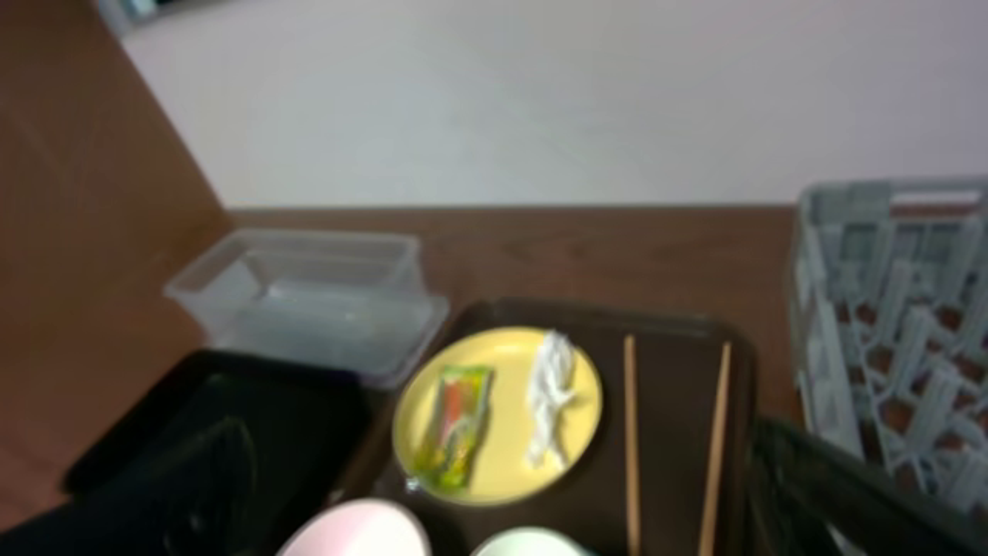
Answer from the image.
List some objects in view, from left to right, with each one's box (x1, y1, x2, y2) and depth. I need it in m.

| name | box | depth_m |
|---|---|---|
| black tray | [63, 351, 370, 554] | 0.506 |
| clear plastic container | [165, 229, 448, 388] | 0.647 |
| dark brown tray | [340, 300, 755, 556] | 0.454 |
| yellow plate | [392, 327, 602, 505] | 0.406 |
| colourful snack packet | [414, 366, 492, 491] | 0.418 |
| crumpled white tissue | [526, 331, 574, 468] | 0.432 |
| wooden chopstick | [624, 335, 641, 556] | 0.393 |
| wooden chopstick | [699, 343, 730, 556] | 0.331 |
| gray plastic basket | [789, 178, 988, 519] | 0.432 |

